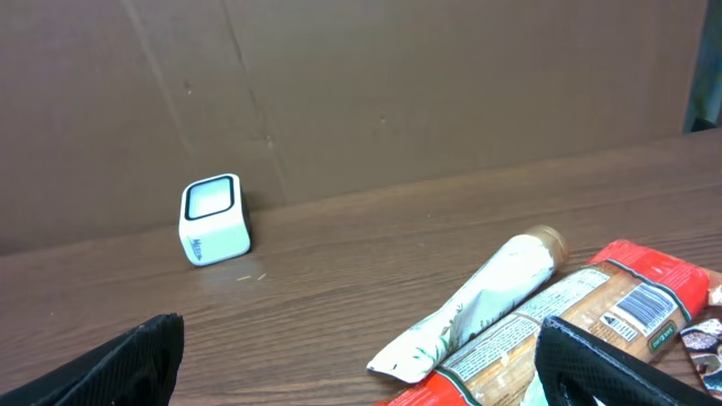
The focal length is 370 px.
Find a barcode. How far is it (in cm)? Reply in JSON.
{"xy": [643, 307], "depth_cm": 27.0}
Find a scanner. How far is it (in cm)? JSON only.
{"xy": [214, 220], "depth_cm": 50.3}
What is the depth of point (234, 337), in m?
0.374
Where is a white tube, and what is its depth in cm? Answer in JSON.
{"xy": [474, 310], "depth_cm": 28.9}
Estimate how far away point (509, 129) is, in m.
0.589
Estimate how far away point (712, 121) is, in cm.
57.3
